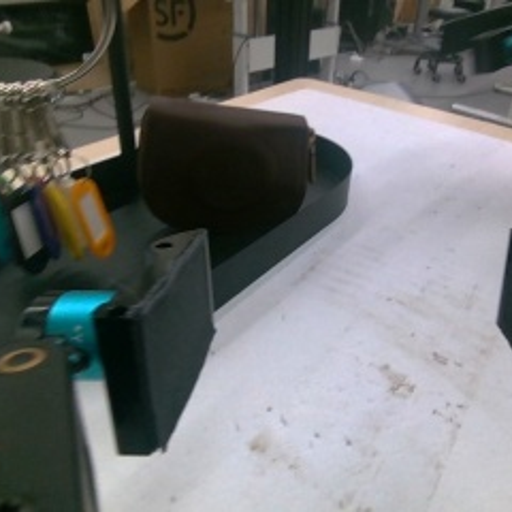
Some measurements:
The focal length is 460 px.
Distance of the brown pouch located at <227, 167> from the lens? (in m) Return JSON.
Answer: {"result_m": 0.291}
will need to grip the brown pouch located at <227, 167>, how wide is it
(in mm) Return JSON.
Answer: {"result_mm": 108}
